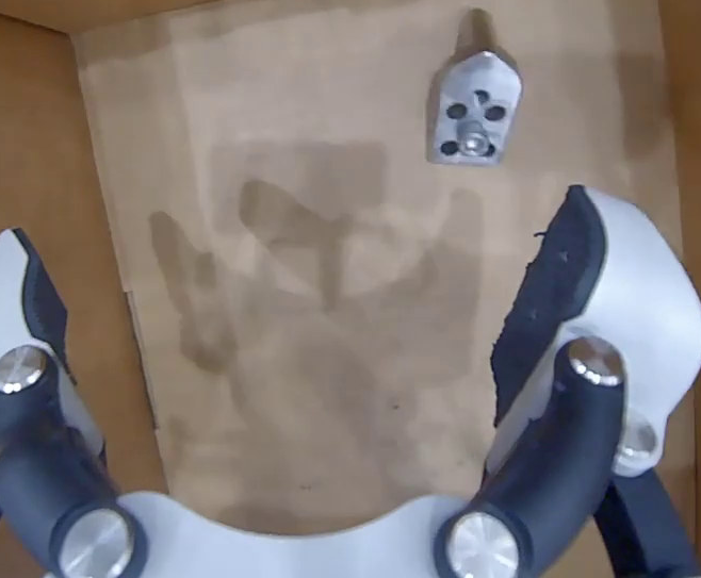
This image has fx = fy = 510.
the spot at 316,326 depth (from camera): 0.208 metres.
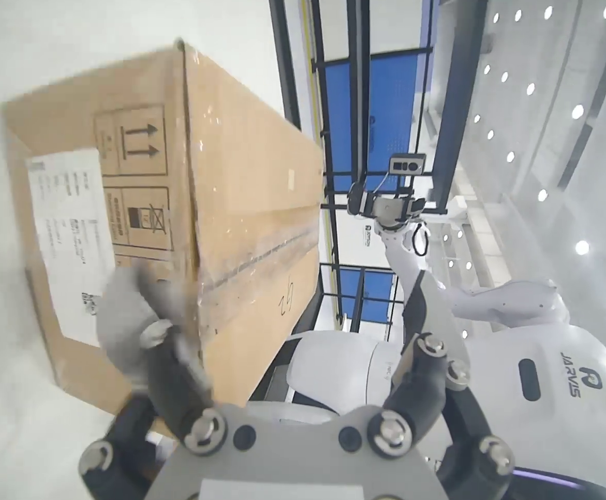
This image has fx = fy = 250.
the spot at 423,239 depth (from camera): 0.541 metres.
